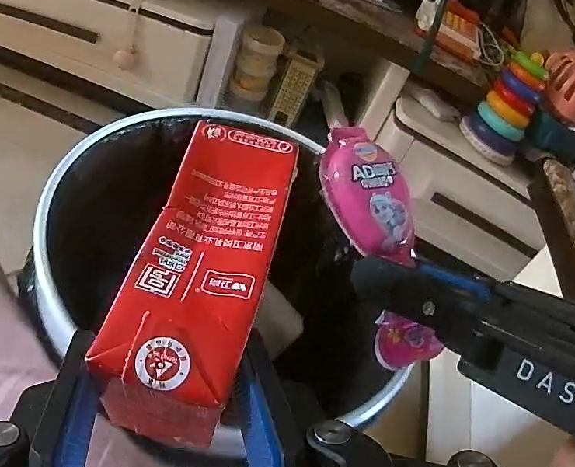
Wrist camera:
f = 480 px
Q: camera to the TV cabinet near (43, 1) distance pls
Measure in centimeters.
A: 87.1 centimeters.
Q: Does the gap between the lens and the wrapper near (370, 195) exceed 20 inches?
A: No.
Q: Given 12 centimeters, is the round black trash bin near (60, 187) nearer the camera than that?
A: No.
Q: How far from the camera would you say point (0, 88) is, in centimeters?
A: 96.6 centimeters.
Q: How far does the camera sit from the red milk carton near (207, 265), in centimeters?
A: 11.5 centimeters.
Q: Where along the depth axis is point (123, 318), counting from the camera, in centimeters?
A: 10.3 centimeters.
